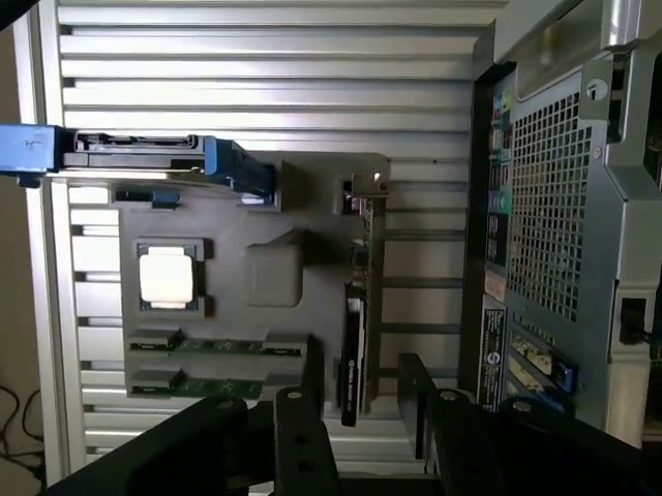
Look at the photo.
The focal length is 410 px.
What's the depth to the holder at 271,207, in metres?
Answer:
0.290 metres.
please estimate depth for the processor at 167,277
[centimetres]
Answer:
32.2 centimetres.
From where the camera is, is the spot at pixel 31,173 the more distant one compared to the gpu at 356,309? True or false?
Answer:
False.
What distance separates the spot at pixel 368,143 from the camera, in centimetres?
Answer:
32.7 centimetres.
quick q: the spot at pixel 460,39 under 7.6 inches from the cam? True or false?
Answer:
False.
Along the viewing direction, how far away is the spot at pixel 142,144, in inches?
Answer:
7.0 inches.
